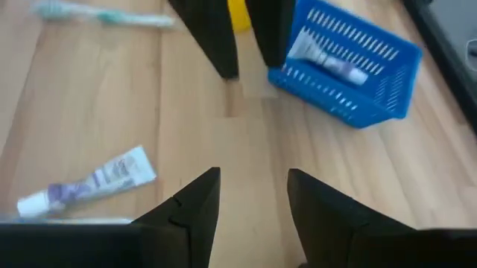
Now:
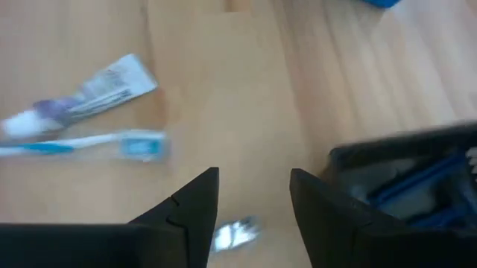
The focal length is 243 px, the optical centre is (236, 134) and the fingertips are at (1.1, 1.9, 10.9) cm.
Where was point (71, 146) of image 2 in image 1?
[72, 223]
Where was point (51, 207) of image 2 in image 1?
out of view
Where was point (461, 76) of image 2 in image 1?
[422, 193]
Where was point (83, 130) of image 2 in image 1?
[84, 212]
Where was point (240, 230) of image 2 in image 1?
out of view
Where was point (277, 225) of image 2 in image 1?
out of view
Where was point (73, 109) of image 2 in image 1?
[80, 194]
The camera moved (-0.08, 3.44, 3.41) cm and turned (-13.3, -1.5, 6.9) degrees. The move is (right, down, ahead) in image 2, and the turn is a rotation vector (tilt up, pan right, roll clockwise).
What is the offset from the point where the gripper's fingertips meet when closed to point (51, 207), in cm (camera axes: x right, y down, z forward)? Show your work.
Same point in image 1: out of view, so can't triangulate
Estimated depth ≈ 17.1 cm
Right of the camera ≈ -13.2 cm
Down from the camera ≈ 5.2 cm
Offset = (right, down, depth) - fingertips = (-13.2, 5.2, 17.1) - (1.1, 1.9, 10.9) = (-14.3, 3.3, 6.2) cm
Between the fingers? no
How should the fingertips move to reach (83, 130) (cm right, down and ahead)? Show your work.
Same point in image 1: (84, 212)
Lens distortion: small
Corrected for the turn = (84, 212) rotated by (13.3, 1.5, -6.9) degrees = (107, 168)
Disparity in y = 168 - 130 = 38 px
Pixels from centre = 168 - 134 = 34 px
Depth = (focal length · move down - pixels from centre · move ahead) / disparity = (243 · 3.44 - 34 · 3.41) / 38 = (835.92 - 115.94) / 38 = 719.98 / 38 = 18.9 cm
Right of the camera ≈ -12.1 cm
Down from the camera ≈ -0.3 cm
Offset = (right, down, depth) - fingertips = (-12.1, -0.3, 18.9) - (1.1, 1.9, 10.9) = (-13.2, -2.2, 8.0) cm
Between the fingers? no
